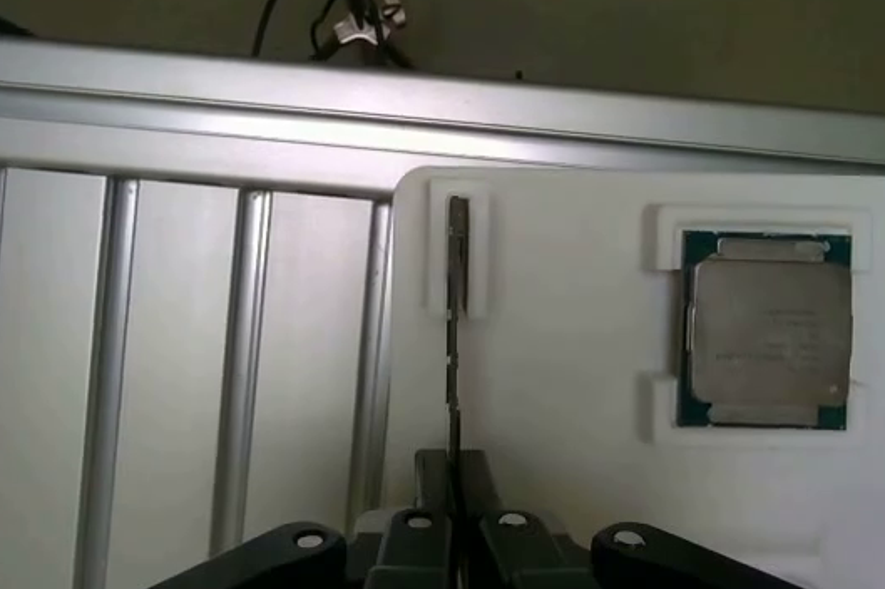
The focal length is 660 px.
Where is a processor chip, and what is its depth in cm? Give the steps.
Position in the image: (767, 298)
Edges: (763, 426), (768, 235)
Size in the image = sqrt((768 - 763)^2 + (426 - 235)^2) = 191 px
Physical size: about 5.0 cm
Depth = focal length * physical size / size in the image = 660 * 5.0 / 191 = 17.3 cm
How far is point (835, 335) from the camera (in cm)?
16.9
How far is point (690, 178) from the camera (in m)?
0.182
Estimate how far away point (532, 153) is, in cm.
19.2
